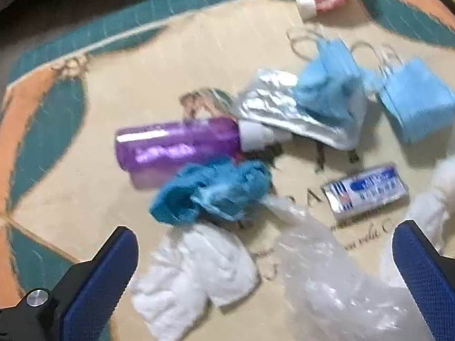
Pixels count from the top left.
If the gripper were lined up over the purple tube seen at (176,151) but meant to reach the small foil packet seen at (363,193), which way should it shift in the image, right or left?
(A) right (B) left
A
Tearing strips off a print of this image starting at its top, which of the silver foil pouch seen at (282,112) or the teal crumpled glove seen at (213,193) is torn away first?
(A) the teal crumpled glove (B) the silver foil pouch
B
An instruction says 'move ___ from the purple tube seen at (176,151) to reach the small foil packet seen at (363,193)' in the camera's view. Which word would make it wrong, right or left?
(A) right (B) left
B
